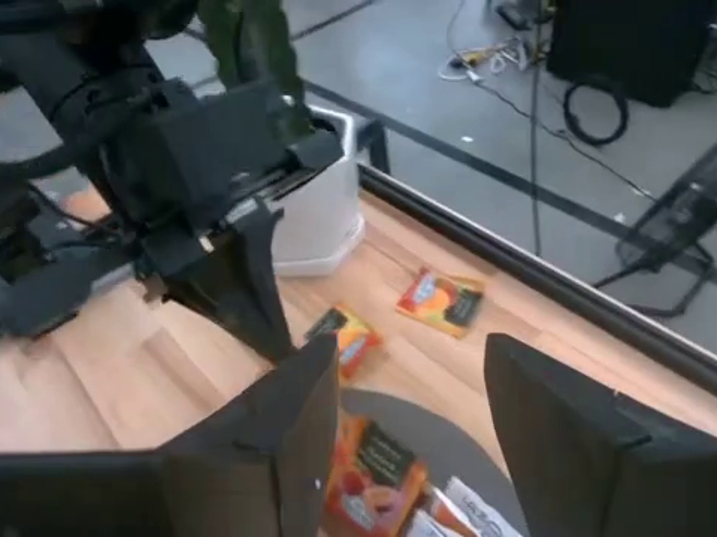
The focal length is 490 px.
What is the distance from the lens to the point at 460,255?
53.8cm

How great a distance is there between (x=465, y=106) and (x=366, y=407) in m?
2.088

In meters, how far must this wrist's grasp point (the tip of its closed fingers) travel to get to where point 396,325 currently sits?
0.381

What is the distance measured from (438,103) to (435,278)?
6.491ft

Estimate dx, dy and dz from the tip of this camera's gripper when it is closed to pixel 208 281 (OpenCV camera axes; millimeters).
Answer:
(-85, -13, 123)

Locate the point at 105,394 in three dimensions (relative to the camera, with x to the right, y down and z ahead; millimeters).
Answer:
(-246, 123, 475)

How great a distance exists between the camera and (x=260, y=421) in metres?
0.065

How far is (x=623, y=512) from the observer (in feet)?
0.194

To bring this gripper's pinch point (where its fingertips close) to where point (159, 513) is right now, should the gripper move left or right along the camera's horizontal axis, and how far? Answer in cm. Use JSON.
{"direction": "left", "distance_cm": 2.8}

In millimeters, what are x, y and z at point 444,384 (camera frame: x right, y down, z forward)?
(78, 105, 438)

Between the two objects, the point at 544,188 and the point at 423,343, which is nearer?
the point at 423,343

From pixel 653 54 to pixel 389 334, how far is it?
2.098 m

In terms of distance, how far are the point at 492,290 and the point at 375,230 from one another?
15.7cm

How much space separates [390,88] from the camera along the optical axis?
244.2 centimetres

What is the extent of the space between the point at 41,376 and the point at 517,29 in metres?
2.897

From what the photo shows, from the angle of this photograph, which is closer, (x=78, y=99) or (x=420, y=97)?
(x=78, y=99)

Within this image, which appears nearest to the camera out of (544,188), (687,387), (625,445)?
(625,445)

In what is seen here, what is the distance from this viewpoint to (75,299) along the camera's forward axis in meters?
0.188

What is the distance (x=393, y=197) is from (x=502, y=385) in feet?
1.698

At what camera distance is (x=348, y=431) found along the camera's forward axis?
1.159 ft

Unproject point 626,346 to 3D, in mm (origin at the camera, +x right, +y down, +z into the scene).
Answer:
(249, 73, 440)

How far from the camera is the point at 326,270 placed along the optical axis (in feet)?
1.758

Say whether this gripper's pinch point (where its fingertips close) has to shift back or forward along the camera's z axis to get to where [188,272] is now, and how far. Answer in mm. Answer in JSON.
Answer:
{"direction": "forward", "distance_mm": 113}

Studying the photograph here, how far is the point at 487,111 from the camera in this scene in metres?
2.206

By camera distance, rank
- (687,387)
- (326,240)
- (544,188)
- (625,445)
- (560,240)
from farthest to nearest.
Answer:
(544,188) → (560,240) → (326,240) → (687,387) → (625,445)

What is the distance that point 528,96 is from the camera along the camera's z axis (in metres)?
2.247

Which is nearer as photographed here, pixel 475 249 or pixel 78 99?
pixel 78 99
